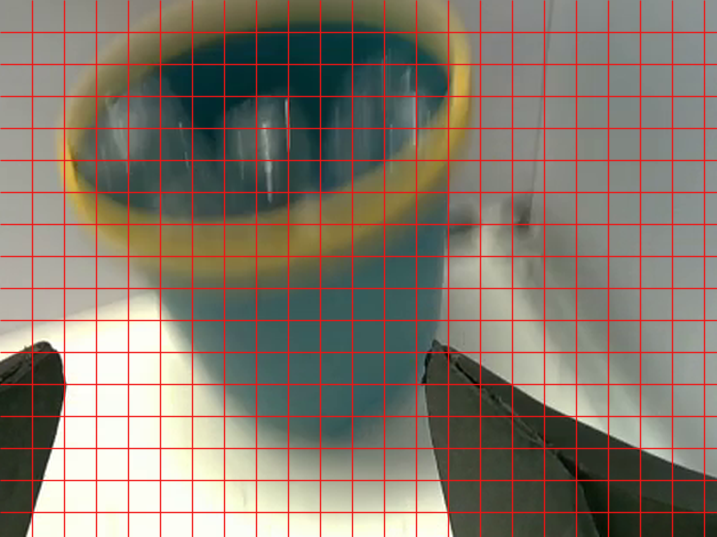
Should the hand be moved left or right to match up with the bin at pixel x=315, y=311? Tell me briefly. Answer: Going by the photo, right.
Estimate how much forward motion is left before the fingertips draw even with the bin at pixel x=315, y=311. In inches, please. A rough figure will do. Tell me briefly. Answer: Still 6 inches.
